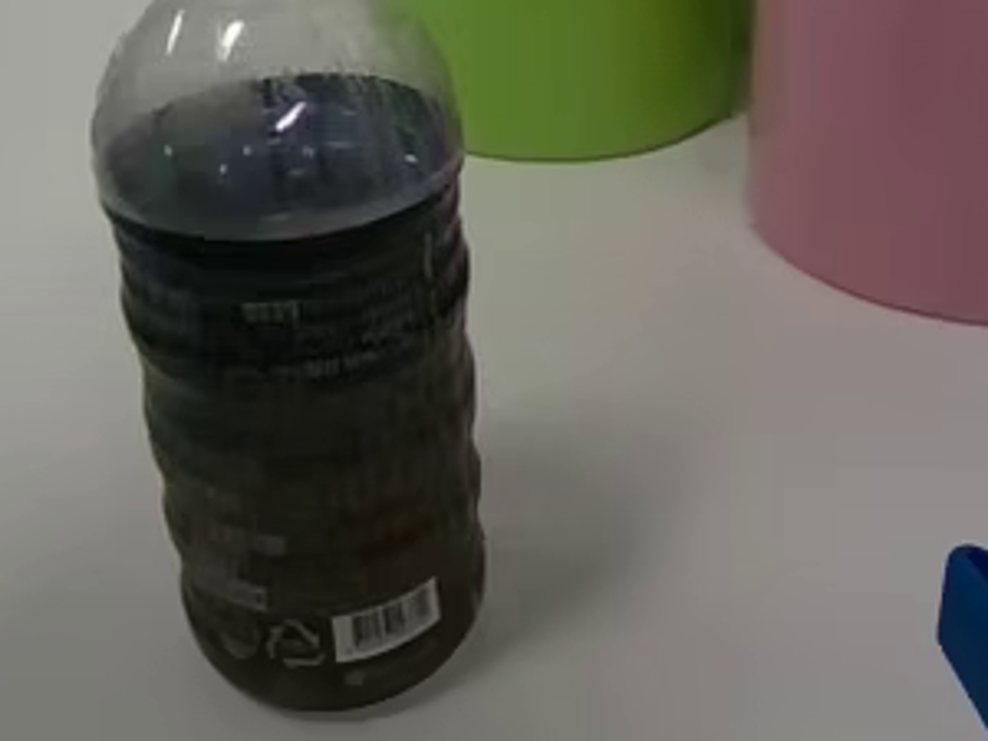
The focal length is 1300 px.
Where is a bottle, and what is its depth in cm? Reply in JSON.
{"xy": [278, 182], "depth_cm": 21.8}
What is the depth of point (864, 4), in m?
0.372
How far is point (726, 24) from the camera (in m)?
0.510
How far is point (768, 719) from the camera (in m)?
0.274
